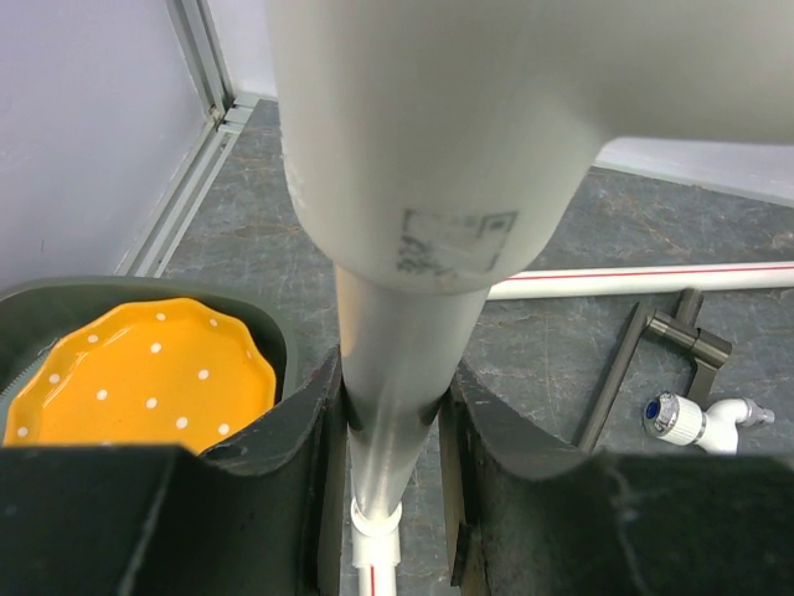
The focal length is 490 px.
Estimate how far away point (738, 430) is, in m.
0.410
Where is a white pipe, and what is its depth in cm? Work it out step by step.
Location: (376, 539)
Endpoints: (352, 546), (398, 546)
Apparent size = 398 - 352 = 46 px
Real size: about 3.1 cm
Depth = focal length * real size / apparent size = 490 * 3.1 / 46 = 33.0 cm
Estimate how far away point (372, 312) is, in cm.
8.2
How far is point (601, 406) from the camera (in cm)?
39.4
